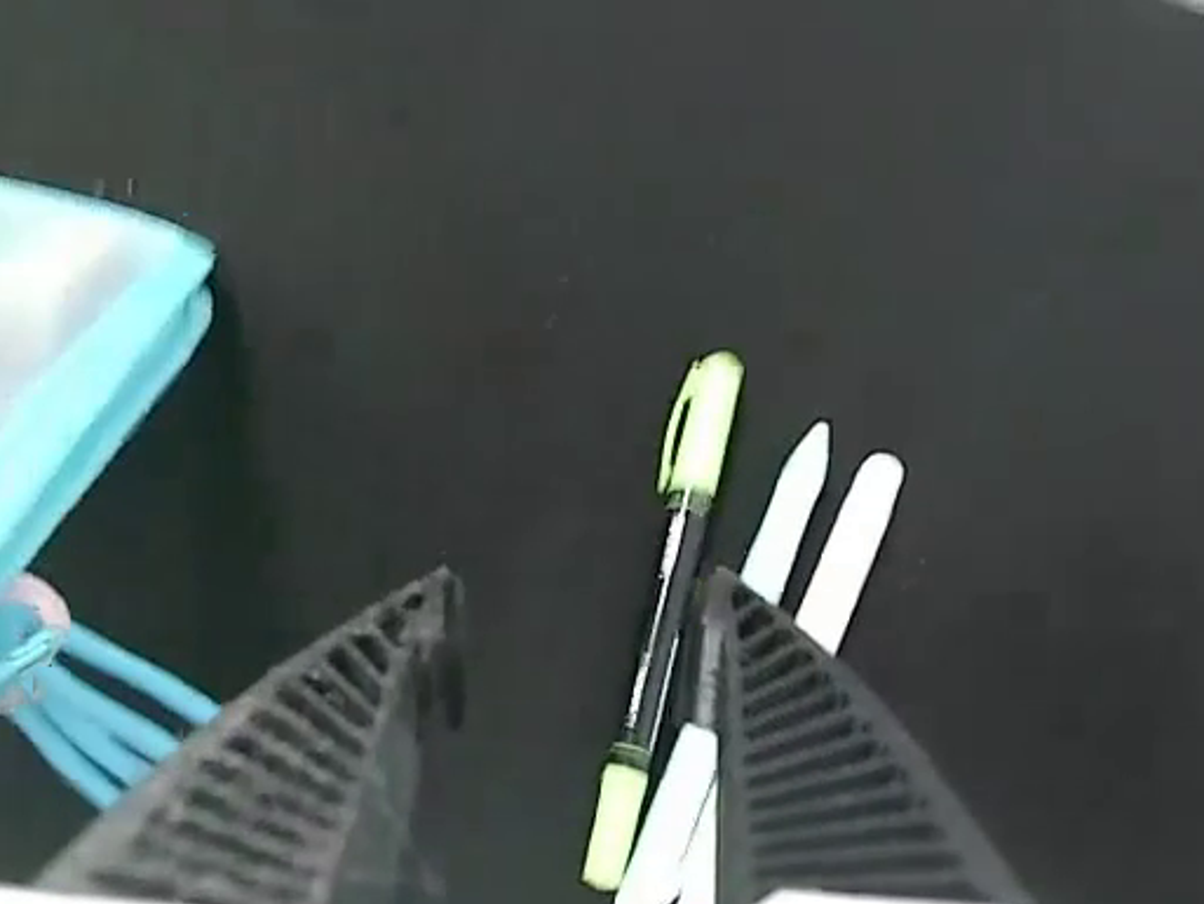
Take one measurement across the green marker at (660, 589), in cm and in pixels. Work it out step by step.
Real size ≈ 13.9 cm
Edge pixels: (592, 885), (716, 353)
Apparent size = √((716 − 592)² + (885 − 353)²) = 546 px
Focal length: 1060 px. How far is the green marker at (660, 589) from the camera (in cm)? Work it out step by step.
Distance = focal length × real size ÷ apparent size = 1060 × 13.9 ÷ 546 = 27.0 cm
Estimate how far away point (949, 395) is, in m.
0.299
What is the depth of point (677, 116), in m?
0.328
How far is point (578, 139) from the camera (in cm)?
32.2
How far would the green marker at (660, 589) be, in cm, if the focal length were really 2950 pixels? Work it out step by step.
Distance = focal length × real size ÷ apparent size = 2950 × 13.9 ÷ 546 = 75.1 cm
